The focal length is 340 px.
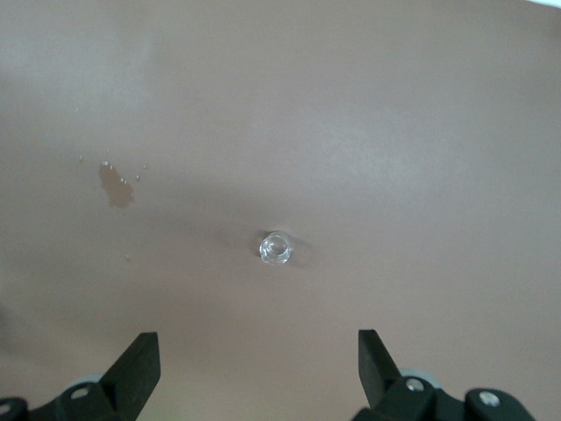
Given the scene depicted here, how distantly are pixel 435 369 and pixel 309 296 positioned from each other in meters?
0.272

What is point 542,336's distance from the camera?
1.974 feet

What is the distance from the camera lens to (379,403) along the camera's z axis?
3.50 inches

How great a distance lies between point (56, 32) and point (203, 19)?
0.876 ft

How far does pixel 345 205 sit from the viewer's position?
0.599 meters

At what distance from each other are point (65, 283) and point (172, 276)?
218 mm

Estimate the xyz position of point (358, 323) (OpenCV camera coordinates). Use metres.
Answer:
(0.141, 0.205, 0.625)

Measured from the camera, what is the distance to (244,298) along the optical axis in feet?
2.082

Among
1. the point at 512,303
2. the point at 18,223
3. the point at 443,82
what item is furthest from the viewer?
the point at 18,223

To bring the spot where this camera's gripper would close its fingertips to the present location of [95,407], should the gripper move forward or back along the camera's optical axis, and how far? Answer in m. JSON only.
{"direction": "back", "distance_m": 0.067}

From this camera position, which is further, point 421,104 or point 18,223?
point 18,223

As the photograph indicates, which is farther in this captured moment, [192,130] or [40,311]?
[40,311]

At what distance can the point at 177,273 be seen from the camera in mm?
638

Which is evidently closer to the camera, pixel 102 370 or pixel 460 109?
pixel 460 109

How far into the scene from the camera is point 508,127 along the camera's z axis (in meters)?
0.562

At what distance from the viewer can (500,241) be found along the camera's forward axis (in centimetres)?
58.7

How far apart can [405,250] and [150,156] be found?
0.488 m

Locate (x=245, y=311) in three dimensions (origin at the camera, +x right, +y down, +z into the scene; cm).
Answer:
(-6.9, 18.8, 63.8)

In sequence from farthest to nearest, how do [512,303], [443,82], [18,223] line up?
[18,223] → [512,303] → [443,82]

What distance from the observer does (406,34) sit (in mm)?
555

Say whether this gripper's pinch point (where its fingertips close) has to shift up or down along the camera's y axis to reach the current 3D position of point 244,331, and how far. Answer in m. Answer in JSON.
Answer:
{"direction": "down", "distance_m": 0.168}

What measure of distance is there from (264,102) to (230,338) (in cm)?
44.2

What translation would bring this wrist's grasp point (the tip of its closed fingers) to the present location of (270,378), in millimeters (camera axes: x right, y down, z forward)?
(-12, 262, 488)

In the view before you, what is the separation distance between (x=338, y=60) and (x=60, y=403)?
23.05 inches

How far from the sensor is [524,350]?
1.993ft

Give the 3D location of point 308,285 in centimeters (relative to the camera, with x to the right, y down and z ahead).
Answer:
(4.7, 13.5, 62.3)

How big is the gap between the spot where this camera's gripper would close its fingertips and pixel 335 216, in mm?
454
